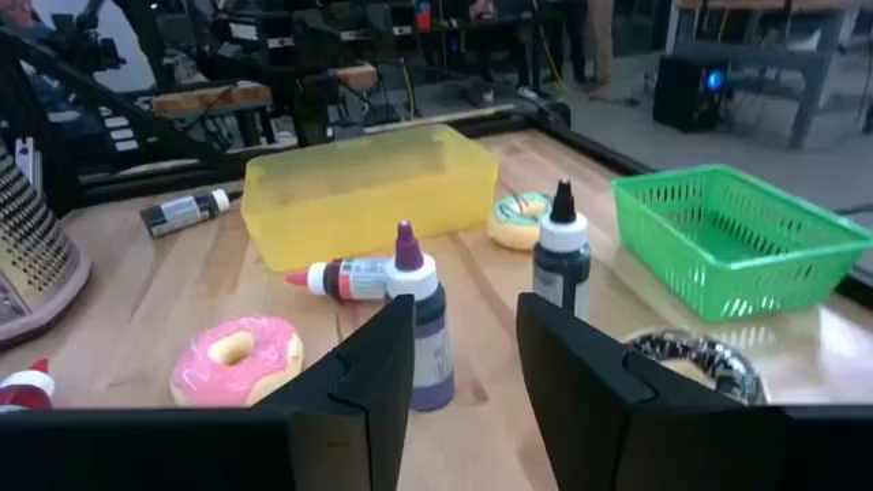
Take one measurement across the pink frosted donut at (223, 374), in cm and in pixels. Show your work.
Real span ≈ 7.8 cm
Opposite edges: (179, 361), (302, 361)
Span in the image = 302 - 179 = 123 px
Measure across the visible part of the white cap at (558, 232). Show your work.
Real span ≈ 2.5 cm
Opposite edges: (540, 232), (585, 232)
Span in the image = 585 - 540 = 45 px
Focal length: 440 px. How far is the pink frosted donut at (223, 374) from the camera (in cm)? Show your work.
Distance from the camera = focal length * real span / span in the image = 440 * 7.8 / 123 = 27.9 cm
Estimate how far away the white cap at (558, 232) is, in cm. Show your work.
Distance from the camera = focal length * real span / span in the image = 440 * 2.5 / 45 = 24.4 cm
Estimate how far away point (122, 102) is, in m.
0.603
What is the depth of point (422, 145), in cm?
60.6
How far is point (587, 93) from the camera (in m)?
4.435
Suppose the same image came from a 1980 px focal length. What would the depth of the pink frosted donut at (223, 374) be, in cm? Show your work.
Distance from the camera = focal length * real span / span in the image = 1980 * 7.8 / 123 = 125.6 cm
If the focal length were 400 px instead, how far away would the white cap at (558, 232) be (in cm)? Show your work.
Distance from the camera = focal length * real span / span in the image = 400 * 2.5 / 45 = 22.2 cm
